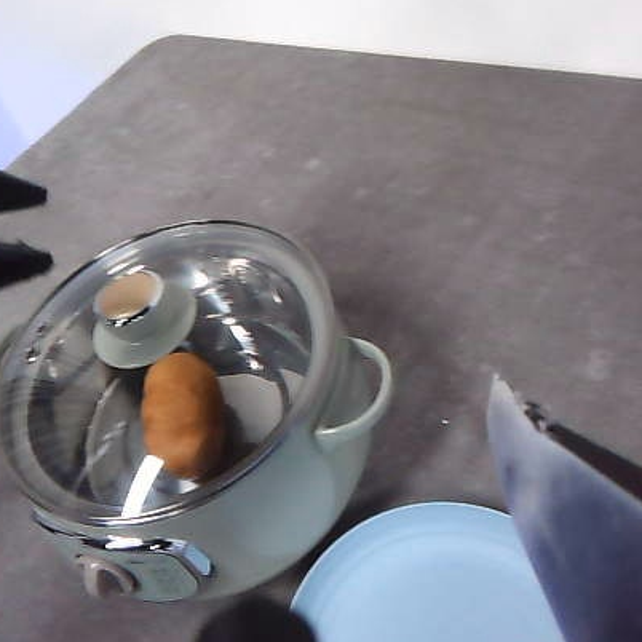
- the light-blue plate @ (425, 596) L/R of the gripper: right
- the light-blue plate @ (425, 596) forward distance from tips along the tool axis (inches): 9.2
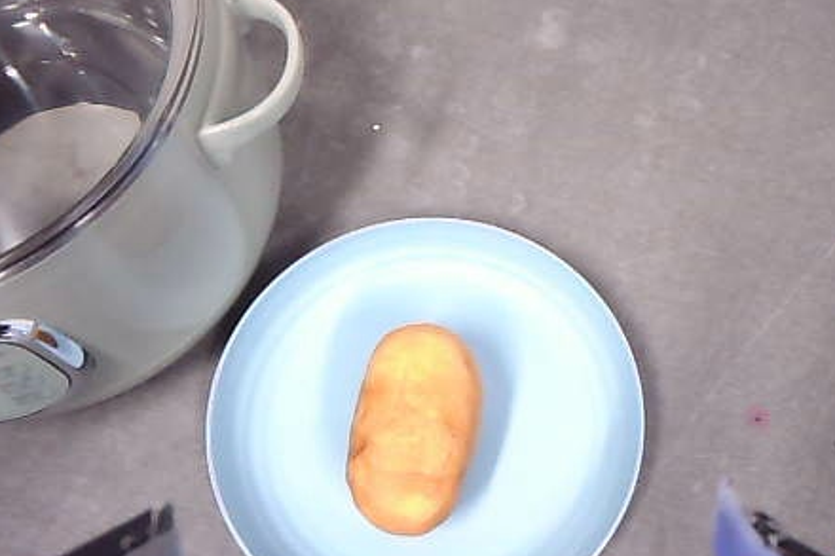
- the potato L/R of the gripper: left
- the plate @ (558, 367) forward distance from tips along the tool axis (inches): 10.7
